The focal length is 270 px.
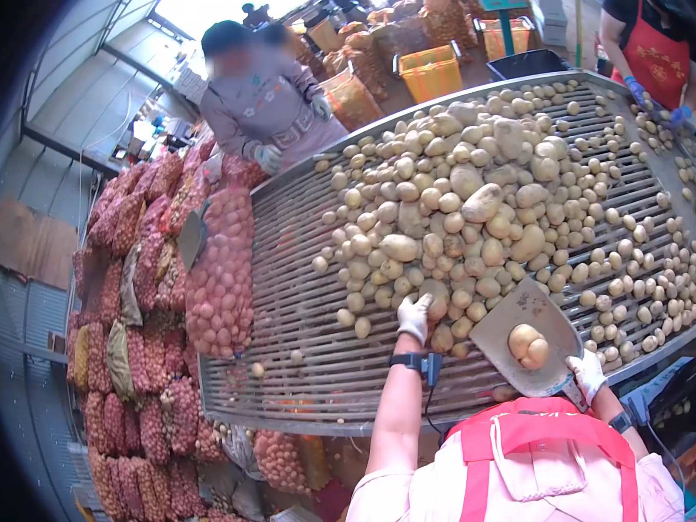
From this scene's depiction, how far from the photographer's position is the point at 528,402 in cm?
34.1

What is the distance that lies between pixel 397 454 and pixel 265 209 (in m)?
0.882

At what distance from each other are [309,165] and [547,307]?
33.70 inches

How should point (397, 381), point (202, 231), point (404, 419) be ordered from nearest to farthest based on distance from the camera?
point (404, 419), point (397, 381), point (202, 231)

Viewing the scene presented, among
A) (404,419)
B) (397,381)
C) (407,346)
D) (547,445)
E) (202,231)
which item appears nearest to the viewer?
(547,445)

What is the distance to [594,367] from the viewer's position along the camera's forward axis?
0.289m

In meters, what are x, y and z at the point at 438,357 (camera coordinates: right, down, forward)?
(0.164, 0.177, 0.445)

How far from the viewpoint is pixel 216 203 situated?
840 millimetres

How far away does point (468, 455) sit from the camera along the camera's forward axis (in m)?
0.207

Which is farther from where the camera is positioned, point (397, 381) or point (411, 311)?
point (411, 311)

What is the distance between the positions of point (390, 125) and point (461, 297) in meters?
0.564

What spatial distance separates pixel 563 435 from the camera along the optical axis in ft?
0.552

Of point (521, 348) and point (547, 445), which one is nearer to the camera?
point (547, 445)

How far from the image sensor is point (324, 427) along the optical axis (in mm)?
592

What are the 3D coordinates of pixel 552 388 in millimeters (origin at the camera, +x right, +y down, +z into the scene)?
(378, 239, 348)

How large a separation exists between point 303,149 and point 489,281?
89.1 centimetres

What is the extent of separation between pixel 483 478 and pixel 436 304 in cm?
37.0

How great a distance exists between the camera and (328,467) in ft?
3.915

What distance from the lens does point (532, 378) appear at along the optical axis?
403 mm

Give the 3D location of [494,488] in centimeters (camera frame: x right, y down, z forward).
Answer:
(13.1, 21.6, 15.2)

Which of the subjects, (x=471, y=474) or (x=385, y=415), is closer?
(x=471, y=474)

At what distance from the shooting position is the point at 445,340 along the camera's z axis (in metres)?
0.534

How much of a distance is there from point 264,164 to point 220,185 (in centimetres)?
110.8
